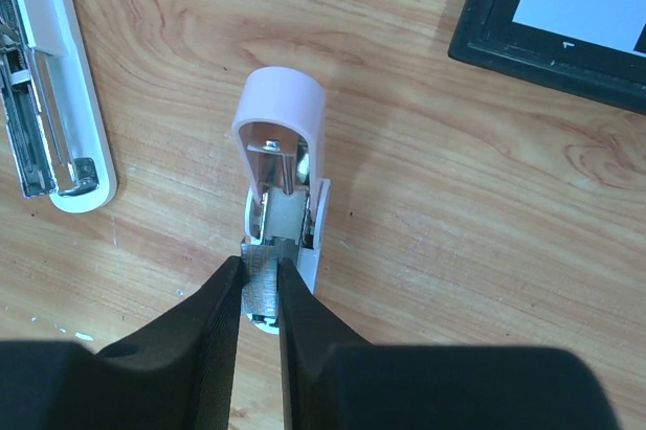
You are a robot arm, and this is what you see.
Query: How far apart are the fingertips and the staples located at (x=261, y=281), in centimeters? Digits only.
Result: 0.5
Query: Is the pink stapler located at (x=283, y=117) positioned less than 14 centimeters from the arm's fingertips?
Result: yes
